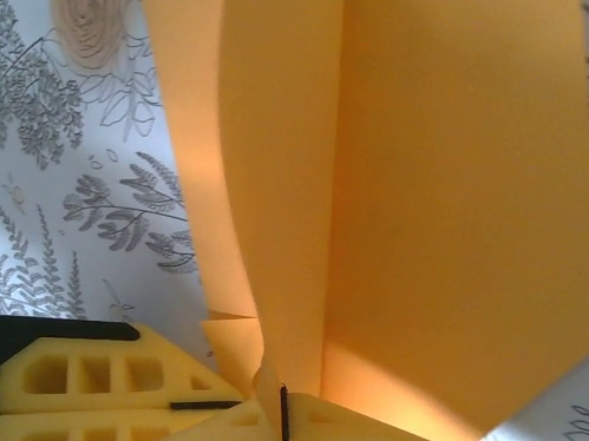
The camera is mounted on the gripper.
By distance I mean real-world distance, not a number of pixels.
Question: how far point (325,330) from point (191,90)
Round it.
Answer: 3 in

Question: I want to know how far point (182,137) is from the camera. Round it.
Answer: 5 in

Question: Range to point (446,282)? Round it.
Answer: 4 in

Question: At what distance from the camera does point (325,330) appear? Round it.
Answer: 4 in

Question: Next: point (328,132) or point (191,90), which is closer to the camera?
Answer: point (328,132)

Question: If I drew a straight line from point (196,72) to point (446,282), how long would it be? Round it.
Answer: 3 in

